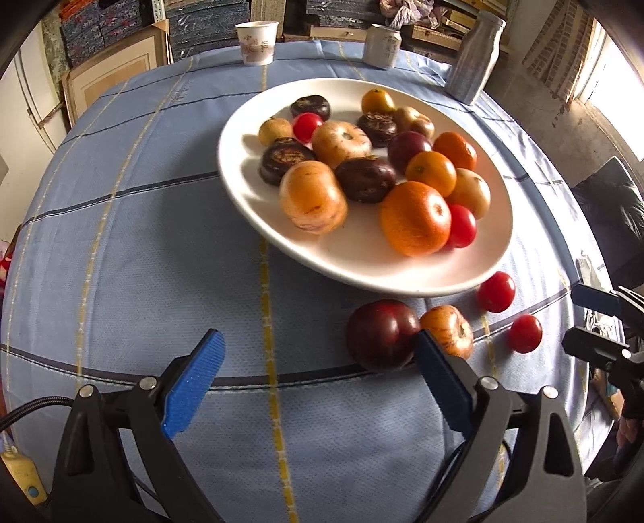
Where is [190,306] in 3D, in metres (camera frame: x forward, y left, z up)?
(0.143, 0.083, -0.027)

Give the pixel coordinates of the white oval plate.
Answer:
[362, 274]

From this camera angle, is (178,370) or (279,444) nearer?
(178,370)

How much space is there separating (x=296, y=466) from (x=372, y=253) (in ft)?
0.468

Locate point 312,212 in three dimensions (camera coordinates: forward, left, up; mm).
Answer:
(129, 3, 28)

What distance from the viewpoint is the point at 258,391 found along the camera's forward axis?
0.415 feet

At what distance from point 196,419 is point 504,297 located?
21.9 cm

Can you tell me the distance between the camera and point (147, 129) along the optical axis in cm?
22.2

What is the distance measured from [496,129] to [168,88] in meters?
0.578

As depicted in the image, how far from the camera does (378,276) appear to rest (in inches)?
5.63

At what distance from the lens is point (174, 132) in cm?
21.8

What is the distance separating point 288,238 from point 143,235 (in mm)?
122

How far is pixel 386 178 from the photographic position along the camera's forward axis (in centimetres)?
14.5

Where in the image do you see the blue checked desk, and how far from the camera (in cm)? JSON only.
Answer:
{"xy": [121, 241], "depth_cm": 15.6}

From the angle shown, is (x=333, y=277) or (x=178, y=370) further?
(x=333, y=277)

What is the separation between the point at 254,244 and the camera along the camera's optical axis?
6.53 inches

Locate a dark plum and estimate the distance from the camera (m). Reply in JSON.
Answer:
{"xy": [380, 334], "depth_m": 0.113}

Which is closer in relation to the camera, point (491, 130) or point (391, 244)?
point (391, 244)

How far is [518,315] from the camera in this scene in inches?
6.31

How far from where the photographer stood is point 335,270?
11.9 centimetres

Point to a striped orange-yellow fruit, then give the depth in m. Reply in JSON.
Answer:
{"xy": [447, 330], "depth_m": 0.120}
